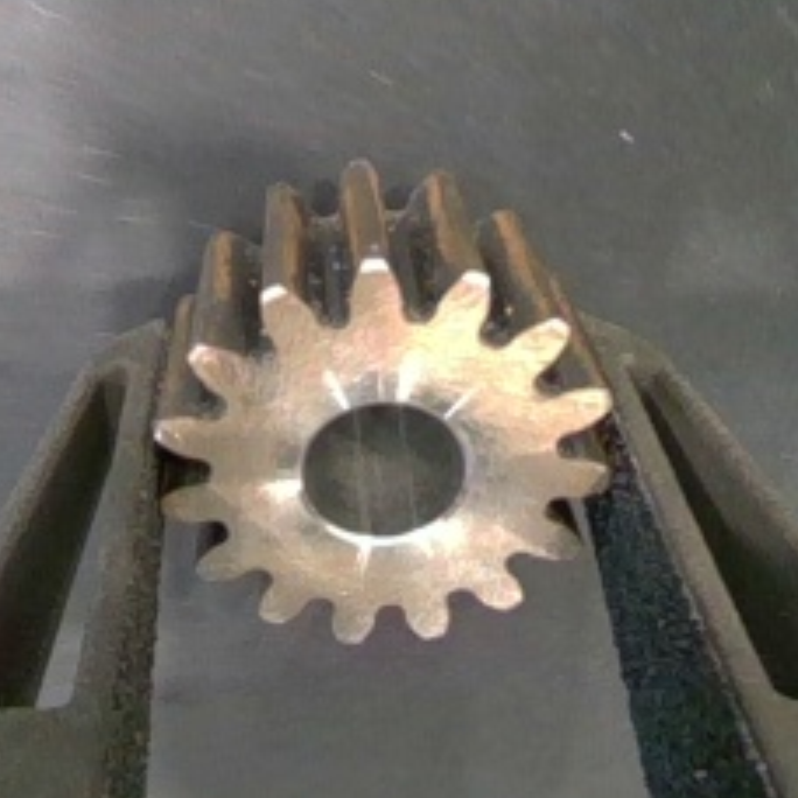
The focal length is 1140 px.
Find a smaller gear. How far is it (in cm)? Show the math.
Location: (376, 463)
Edge pixels: (343, 637), (434, 181)
Size in pixels = √((434 - 343)² + (637 - 181)²) = 465 px
Real size ≈ 4.7 cm
Depth = focal length × real size / size in pixels = 1140 × 4.7 / 465 = 11.5 cm
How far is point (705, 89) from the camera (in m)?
0.118
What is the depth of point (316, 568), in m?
0.111
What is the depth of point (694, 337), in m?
0.132
